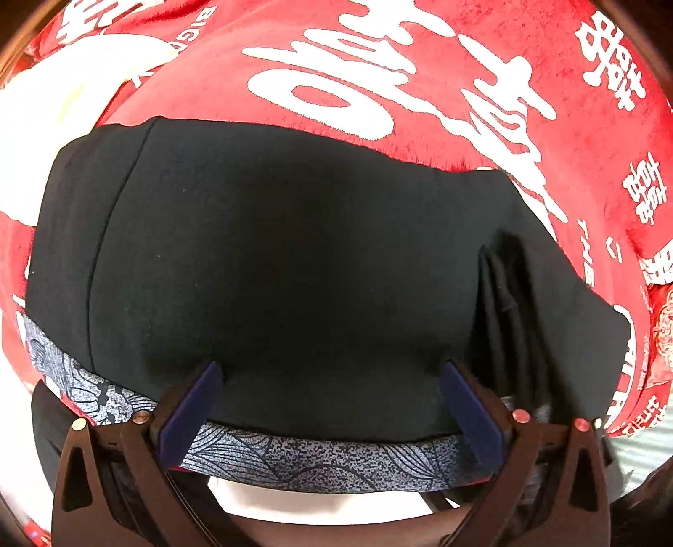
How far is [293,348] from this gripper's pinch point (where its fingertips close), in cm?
2.1

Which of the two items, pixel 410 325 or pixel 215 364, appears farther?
pixel 410 325

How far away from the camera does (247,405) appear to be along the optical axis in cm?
11.1

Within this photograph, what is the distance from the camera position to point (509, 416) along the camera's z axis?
0.066m

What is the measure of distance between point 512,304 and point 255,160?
174 mm

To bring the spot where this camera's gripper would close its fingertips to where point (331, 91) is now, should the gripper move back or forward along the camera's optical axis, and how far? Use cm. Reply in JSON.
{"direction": "forward", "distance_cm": 3.3}

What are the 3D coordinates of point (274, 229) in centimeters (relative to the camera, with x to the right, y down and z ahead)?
(-2.8, -2.9, 12.6)

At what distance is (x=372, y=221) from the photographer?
133 millimetres

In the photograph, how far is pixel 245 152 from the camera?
131 mm

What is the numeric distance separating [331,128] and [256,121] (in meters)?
0.054

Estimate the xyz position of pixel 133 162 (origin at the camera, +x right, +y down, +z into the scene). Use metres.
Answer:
(-0.132, -0.083, 0.120)

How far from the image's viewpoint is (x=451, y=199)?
0.142m

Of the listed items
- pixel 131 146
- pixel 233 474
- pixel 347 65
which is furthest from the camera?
pixel 347 65

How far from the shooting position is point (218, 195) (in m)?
0.125

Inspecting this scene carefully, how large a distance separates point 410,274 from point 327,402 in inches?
3.06

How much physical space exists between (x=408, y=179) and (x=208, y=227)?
11.7 centimetres

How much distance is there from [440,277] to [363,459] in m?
0.107

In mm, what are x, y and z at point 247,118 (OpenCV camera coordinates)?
(-60, -119, 149)

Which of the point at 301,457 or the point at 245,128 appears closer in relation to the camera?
the point at 301,457

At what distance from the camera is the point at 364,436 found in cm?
11.6

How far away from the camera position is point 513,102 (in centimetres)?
22.2

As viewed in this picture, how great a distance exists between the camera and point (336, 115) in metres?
0.159

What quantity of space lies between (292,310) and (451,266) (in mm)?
91

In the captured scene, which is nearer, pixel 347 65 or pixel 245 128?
pixel 245 128

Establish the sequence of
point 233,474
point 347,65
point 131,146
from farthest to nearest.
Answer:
point 347,65 → point 131,146 → point 233,474

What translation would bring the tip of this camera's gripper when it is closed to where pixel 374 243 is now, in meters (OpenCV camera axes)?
(0.023, -0.057, 0.000)

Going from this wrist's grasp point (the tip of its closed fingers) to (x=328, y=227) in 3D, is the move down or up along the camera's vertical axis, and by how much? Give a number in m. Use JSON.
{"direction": "up", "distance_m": 0.064}
